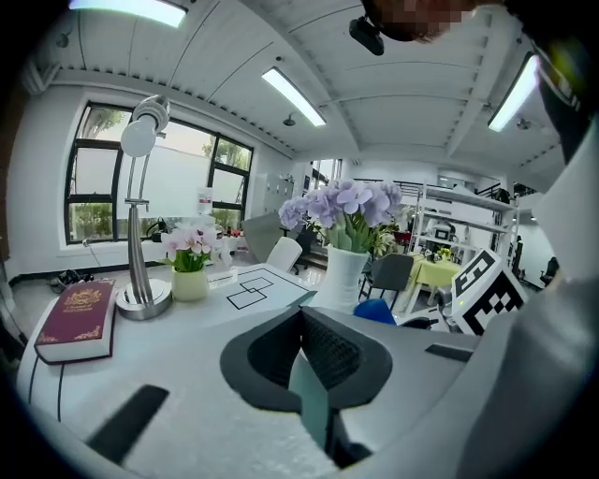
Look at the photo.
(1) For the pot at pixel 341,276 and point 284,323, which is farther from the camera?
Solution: The pot at pixel 341,276.
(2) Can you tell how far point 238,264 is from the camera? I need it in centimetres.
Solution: Approximately 244.7 centimetres.
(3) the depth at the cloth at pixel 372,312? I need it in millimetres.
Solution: Approximately 157 millimetres.
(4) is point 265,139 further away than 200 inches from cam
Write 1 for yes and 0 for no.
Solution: 0
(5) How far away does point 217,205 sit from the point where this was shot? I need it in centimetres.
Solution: Approximately 271.8 centimetres.
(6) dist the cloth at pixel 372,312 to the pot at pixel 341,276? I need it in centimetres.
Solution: Approximately 6.3 centimetres.
